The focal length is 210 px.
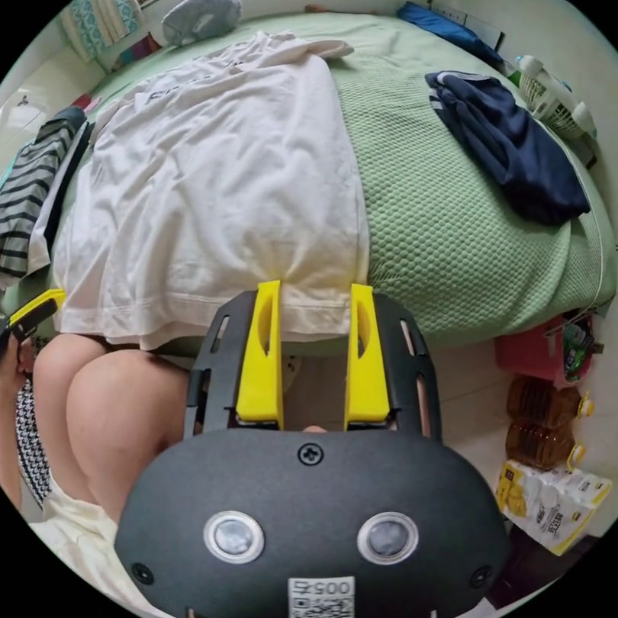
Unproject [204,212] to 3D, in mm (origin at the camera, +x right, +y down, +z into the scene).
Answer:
(-100, -88, 173)

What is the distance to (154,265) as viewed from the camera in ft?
0.584

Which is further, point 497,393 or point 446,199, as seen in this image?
point 497,393

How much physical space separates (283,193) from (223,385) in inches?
6.47

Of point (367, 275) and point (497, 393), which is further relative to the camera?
point (497, 393)

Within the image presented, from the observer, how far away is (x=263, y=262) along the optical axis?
173 millimetres

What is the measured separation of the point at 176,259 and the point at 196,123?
212mm

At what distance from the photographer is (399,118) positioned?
0.184 m

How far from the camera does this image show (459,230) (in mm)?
167

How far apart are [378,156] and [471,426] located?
87.6 cm

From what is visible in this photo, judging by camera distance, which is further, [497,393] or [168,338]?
[497,393]

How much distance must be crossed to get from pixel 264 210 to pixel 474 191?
227 mm

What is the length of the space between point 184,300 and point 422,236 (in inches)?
9.01

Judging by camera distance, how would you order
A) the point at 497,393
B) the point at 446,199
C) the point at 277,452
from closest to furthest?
the point at 277,452 < the point at 446,199 < the point at 497,393

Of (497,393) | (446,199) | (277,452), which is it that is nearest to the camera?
(277,452)

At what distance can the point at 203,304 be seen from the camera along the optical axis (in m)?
0.182

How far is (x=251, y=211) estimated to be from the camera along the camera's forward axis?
17.0 centimetres

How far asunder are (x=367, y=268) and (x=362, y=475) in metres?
0.156

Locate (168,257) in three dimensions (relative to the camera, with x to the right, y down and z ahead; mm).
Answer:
(-137, -47, 177)

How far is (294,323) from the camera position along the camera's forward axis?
0.181 meters

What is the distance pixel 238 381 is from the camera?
0.071 meters

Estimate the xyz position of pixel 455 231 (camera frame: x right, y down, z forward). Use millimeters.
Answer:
(142, -73, 167)

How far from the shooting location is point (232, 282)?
6.93 inches
